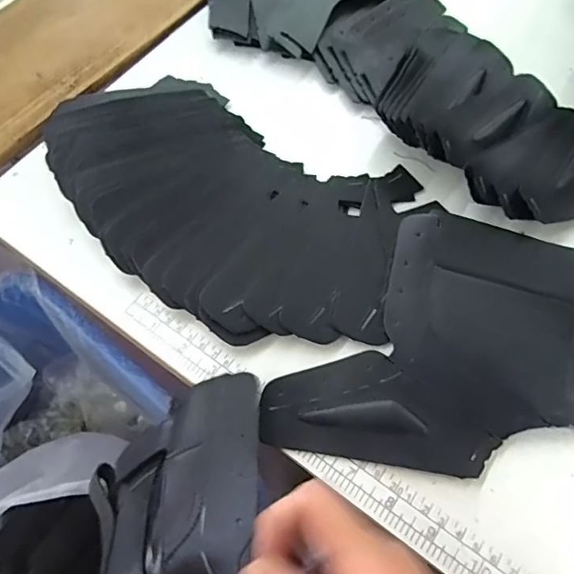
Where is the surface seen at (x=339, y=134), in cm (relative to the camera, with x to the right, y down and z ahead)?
(4.3, -12.5, 40.4)

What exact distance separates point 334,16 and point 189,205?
0.792 ft

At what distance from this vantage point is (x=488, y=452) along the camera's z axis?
281 mm

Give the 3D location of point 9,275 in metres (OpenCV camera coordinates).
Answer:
(-0.323, -0.014, 0.592)

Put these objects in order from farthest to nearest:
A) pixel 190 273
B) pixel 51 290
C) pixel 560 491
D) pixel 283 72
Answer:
pixel 51 290 → pixel 283 72 → pixel 190 273 → pixel 560 491

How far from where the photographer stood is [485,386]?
0.970ft

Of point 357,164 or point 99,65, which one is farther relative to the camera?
point 99,65

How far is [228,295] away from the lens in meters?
0.323

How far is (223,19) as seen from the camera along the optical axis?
0.453 meters

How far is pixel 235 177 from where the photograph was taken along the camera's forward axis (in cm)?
36.3

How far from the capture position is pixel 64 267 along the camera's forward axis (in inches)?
14.39

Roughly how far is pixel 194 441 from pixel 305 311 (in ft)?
0.333

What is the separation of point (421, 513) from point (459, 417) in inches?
2.24

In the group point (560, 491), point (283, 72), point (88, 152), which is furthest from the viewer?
point (283, 72)

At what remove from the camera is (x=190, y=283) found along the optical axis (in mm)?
326

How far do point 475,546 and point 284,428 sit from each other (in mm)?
119

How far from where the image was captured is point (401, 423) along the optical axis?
290mm

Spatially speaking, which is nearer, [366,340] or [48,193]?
[366,340]

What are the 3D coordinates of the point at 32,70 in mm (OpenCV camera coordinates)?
(-227, -193, 448)

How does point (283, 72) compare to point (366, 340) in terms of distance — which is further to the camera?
point (283, 72)

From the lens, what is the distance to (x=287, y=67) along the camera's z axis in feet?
1.445

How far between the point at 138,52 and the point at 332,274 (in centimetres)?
29.6

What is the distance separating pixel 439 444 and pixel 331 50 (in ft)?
1.091
